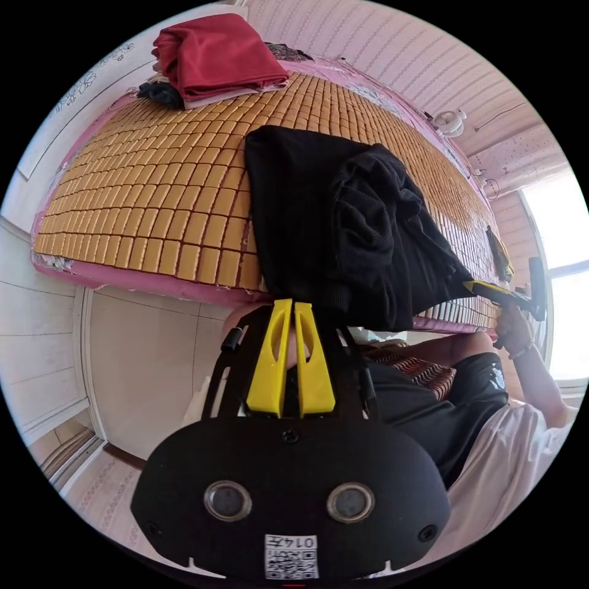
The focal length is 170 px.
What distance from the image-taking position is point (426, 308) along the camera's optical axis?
240 millimetres

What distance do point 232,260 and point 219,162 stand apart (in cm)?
14.7

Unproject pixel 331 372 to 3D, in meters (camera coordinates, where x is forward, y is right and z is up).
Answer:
(0.073, 0.015, -0.033)

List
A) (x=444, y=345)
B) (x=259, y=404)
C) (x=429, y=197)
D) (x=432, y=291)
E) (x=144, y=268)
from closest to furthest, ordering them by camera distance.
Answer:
(x=259, y=404)
(x=144, y=268)
(x=432, y=291)
(x=429, y=197)
(x=444, y=345)

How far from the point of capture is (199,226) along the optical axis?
0.540 feet

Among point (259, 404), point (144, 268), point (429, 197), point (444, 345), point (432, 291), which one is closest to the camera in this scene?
point (259, 404)

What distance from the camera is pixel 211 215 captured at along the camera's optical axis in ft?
0.553

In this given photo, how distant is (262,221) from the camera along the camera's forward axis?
17.9 cm

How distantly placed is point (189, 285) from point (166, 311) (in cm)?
56.0

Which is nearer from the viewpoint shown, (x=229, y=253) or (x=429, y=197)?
(x=229, y=253)

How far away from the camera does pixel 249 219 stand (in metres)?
0.179

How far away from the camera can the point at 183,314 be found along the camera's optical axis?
58.3 centimetres

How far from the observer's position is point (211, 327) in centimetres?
61.2

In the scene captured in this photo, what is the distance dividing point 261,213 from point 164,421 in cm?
90.6

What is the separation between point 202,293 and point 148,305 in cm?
60.6

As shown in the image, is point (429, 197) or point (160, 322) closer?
point (429, 197)

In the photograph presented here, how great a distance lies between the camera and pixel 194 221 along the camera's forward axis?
0.535ft

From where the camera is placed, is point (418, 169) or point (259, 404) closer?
point (259, 404)

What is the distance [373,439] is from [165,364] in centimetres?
78.2

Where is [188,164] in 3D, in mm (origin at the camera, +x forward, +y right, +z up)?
(162, -149, 184)

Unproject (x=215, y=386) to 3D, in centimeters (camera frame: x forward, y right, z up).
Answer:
(6.4, -3.5, -3.8)

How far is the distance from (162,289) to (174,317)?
1.695 feet

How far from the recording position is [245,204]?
0.179m
